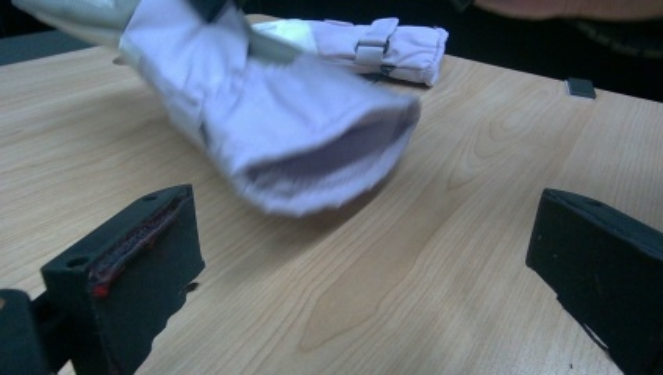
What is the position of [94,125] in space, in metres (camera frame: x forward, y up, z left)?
(0.267, 0.049, 0.188)

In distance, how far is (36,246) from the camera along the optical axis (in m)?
0.17

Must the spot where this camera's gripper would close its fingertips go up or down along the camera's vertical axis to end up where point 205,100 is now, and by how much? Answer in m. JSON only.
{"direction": "up", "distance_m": 0.047}

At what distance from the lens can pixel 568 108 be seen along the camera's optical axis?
29.4 cm

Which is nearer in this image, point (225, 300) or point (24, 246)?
point (225, 300)

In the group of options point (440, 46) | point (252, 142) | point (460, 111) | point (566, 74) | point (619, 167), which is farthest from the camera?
point (566, 74)

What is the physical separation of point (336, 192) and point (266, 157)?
44mm

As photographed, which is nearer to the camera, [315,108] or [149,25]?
[315,108]

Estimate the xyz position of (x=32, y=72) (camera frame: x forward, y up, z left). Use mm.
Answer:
(359, 123, 319)

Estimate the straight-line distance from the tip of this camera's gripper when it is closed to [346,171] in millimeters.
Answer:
60

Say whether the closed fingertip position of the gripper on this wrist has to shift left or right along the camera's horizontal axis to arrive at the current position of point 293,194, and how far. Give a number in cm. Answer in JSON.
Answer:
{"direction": "left", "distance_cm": 2.7}

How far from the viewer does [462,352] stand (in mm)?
128

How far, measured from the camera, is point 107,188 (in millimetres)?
205

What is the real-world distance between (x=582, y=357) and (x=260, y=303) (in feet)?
0.41

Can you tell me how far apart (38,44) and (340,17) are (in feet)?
4.59

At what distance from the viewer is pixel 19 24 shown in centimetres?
124.4

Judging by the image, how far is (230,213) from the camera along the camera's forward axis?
18.8 centimetres

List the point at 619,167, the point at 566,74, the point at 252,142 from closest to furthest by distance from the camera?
the point at 252,142 → the point at 619,167 → the point at 566,74

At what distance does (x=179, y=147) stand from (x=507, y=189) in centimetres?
22.1

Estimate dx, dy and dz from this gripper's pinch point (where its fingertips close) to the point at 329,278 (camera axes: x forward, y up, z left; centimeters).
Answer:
(4.1, -3.4, 1.1)

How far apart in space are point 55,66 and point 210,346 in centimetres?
41.2

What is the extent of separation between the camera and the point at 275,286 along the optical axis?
15.0 centimetres

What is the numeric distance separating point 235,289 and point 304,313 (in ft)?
0.11

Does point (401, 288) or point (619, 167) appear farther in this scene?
point (619, 167)

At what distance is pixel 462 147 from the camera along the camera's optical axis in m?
0.24

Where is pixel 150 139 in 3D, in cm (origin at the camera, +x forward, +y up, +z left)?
(25.0, 3.6, 13.4)

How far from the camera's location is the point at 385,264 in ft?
0.53
